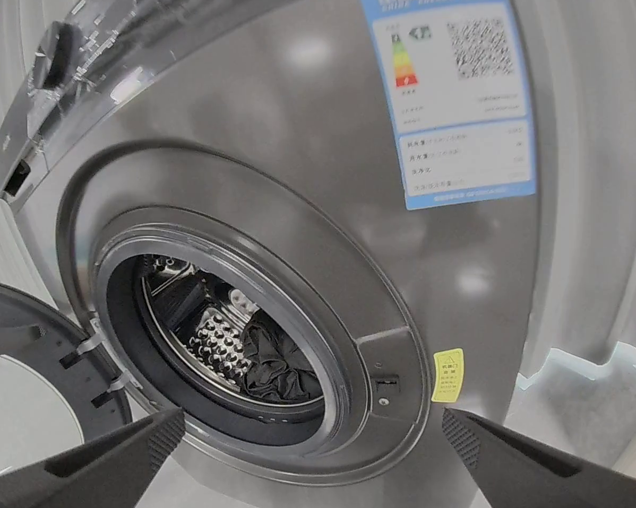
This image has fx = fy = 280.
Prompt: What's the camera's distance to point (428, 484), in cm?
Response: around 24.1 cm

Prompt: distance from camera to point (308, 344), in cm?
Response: around 20.1 cm

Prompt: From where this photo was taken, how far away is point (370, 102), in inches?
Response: around 4.7 in

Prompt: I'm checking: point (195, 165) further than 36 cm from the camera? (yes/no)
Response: no

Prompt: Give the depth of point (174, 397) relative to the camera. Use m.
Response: around 0.349 m

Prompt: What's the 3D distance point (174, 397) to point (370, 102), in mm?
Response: around 437 mm

